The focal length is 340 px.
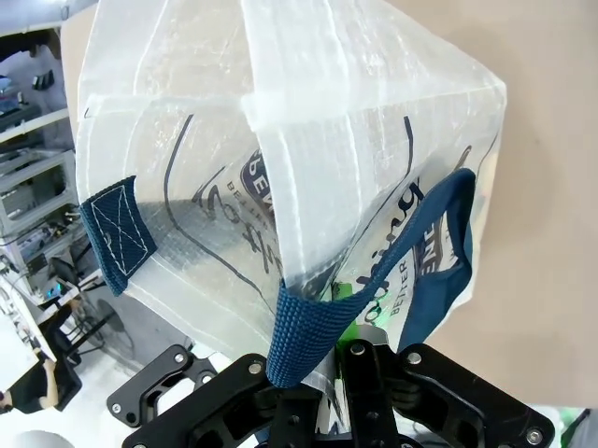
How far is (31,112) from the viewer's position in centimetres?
188.3

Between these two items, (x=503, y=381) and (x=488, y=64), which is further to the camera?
(x=503, y=381)

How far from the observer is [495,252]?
0.34 metres

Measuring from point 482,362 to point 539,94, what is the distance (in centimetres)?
35.5

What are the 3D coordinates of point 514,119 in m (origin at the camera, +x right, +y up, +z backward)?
(0.210, 0.109, -0.270)

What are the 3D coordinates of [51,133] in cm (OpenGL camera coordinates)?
(-188.7, 75.1, -199.2)

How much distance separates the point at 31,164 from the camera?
66.28 inches

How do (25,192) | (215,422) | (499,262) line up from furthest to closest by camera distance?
1. (25,192)
2. (499,262)
3. (215,422)

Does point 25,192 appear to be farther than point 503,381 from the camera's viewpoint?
Yes

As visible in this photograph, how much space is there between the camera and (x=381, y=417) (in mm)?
74

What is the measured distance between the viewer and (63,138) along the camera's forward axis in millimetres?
1948

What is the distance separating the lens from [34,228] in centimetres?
189.2

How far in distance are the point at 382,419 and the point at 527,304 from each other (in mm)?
377

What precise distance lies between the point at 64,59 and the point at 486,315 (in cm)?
81.6

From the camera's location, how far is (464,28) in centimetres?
25.2

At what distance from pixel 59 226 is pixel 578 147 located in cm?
277.1

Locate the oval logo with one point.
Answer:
[257,202]

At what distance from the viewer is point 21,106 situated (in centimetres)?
188.9
